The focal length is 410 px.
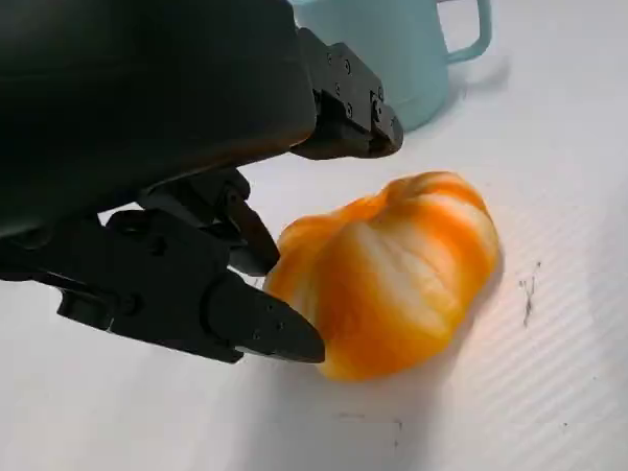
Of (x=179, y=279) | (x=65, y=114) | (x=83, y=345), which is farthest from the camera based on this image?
(x=83, y=345)

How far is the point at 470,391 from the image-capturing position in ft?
0.490

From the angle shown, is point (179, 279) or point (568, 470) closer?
point (179, 279)

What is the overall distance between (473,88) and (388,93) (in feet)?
0.243

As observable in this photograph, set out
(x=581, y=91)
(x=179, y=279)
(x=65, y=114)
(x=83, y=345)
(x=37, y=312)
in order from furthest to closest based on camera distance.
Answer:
(x=37, y=312) → (x=83, y=345) → (x=581, y=91) → (x=179, y=279) → (x=65, y=114)

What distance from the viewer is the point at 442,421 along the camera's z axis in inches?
5.77

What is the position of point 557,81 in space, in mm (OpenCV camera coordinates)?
(148, -94, 247)

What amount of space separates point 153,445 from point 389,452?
0.118m

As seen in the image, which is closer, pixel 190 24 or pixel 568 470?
pixel 190 24

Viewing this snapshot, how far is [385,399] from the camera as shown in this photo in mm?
162

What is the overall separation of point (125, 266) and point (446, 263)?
110mm

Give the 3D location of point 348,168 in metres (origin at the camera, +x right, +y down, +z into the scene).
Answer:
(0.024, -0.046, 0.284)

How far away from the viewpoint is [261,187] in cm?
31.8

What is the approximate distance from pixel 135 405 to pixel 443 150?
0.752ft

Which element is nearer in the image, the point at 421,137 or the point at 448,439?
the point at 448,439

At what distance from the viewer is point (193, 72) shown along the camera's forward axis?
2.56 inches

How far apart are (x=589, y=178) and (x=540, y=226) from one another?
35 mm

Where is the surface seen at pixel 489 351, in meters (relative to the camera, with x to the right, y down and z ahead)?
(0.067, 0.045, 0.156)

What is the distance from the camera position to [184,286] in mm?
95

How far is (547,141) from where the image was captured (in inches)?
8.57

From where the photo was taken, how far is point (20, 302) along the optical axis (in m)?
0.374

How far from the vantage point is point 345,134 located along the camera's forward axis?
0.128m

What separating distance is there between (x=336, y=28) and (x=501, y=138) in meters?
0.112
